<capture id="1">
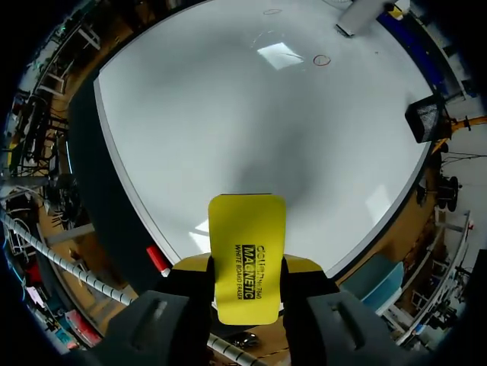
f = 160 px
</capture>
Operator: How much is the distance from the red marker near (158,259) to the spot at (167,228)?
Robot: Around 5.0 centimetres.
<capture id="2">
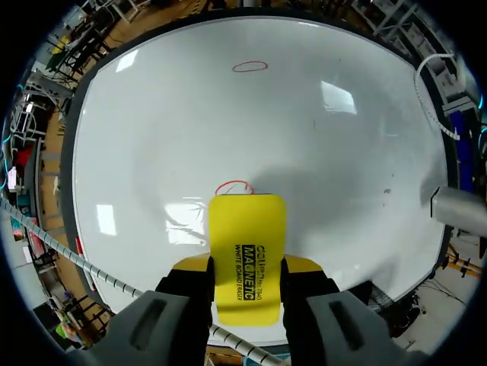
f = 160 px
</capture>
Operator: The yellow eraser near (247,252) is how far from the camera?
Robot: It's 8.9 centimetres away.
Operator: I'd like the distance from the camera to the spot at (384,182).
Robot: 16.3 centimetres from the camera.
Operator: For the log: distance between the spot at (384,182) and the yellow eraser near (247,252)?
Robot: About 20.7 centimetres apart.
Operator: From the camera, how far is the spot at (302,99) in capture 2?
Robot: Close to 16.6 centimetres.
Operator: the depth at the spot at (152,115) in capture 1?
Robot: The depth is 17.4 centimetres.
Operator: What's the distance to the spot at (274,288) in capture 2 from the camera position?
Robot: The spot at (274,288) in capture 2 sits about 8.8 centimetres away.
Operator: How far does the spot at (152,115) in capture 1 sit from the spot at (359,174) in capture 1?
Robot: That's roughly 29.5 centimetres.
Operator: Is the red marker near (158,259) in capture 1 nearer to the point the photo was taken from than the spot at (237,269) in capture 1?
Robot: no
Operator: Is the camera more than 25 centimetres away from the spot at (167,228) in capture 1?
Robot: no
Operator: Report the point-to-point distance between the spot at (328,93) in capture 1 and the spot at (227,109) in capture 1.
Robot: The distance is about 14.4 centimetres.
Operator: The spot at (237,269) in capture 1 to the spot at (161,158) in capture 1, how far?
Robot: ~15.8 centimetres
